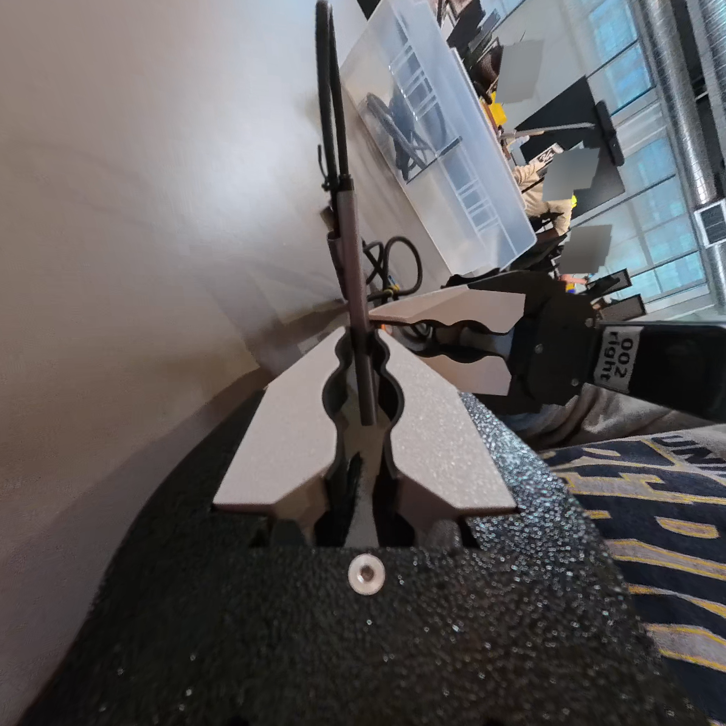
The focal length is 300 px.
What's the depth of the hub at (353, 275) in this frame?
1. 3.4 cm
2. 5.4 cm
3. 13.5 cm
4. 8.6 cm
3
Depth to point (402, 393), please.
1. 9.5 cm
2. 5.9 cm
1
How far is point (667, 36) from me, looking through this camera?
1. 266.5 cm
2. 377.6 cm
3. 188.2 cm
2
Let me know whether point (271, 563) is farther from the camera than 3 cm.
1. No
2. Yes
2
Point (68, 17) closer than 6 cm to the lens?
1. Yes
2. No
2
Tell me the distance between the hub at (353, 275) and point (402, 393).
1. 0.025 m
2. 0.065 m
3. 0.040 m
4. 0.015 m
2
